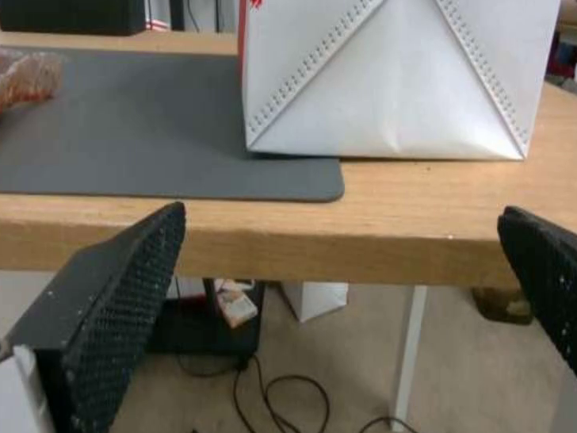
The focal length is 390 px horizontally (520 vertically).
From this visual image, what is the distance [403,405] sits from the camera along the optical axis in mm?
1006

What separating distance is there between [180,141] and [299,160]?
8.1 centimetres

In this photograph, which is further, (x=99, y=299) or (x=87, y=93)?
(x=87, y=93)

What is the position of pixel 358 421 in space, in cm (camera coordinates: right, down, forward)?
(19.5, 41.9, 105.1)

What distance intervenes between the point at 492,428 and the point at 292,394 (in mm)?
560

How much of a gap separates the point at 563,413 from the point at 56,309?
0.444 m

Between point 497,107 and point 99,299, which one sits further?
point 497,107

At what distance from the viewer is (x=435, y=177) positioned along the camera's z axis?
22.4 cm

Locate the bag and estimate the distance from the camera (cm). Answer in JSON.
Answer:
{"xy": [394, 30], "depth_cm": 22.7}

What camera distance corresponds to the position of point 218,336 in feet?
3.946

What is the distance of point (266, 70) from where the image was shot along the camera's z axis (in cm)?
22.2

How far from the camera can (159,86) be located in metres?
0.381

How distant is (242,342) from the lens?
118.6 cm

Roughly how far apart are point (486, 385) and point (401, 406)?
1.105 ft

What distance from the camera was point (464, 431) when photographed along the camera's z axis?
103.2 centimetres

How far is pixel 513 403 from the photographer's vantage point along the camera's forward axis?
1.100 metres

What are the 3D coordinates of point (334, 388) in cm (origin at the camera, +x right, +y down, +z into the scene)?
(13.8, 37.8, 113.5)

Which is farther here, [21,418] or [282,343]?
[282,343]
